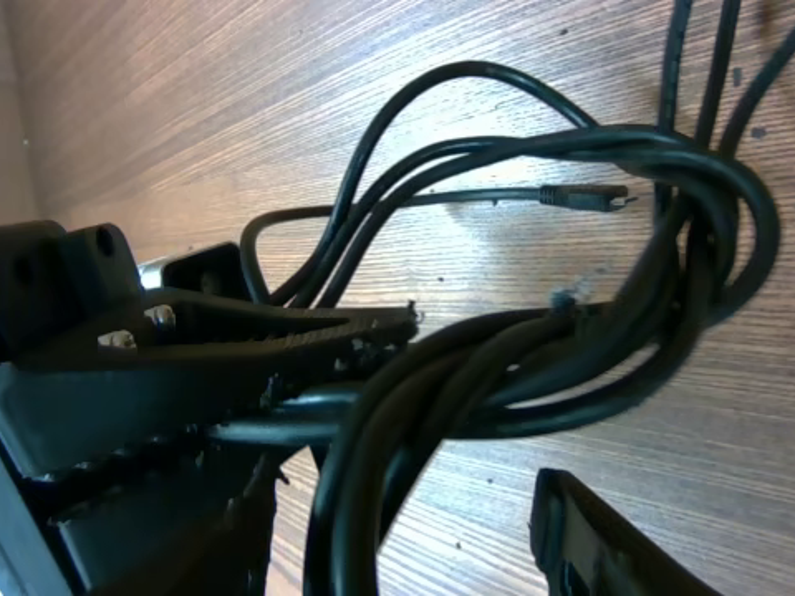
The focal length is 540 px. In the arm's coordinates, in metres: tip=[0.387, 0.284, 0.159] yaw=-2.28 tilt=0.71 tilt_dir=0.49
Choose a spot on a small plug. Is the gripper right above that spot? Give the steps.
Small plug: pixel (583, 197)
Spot straight below the gripper: (409, 493)
Offset right in the image ~ -0.038 m, after correcting for the viewing angle (in raw pixels, the point is right of the landing spot)
Offset up in the image ~ 0.050 m
Image right, in the arm's axes = (cos(yaw), sin(yaw)) = (cos(-2.28), sin(-2.28)) = (-0.651, -0.759)
Image up, in the arm's axes = (-sin(yaw), cos(yaw)) = (0.759, -0.651)
Move = offset right * image right + offset up * image up = -0.038 * (-0.651, -0.759) + 0.050 * (0.759, -0.651) = (0.063, -0.004) m
Target = tip + move = (0.387, 0.284) + (0.063, -0.004) = (0.450, 0.280) m
Distance to move = sqrt(0.063**2 + (-0.004)**2) = 0.063 m
Lined up (within 0.02 m)? 0.063 >= 0.02, so no
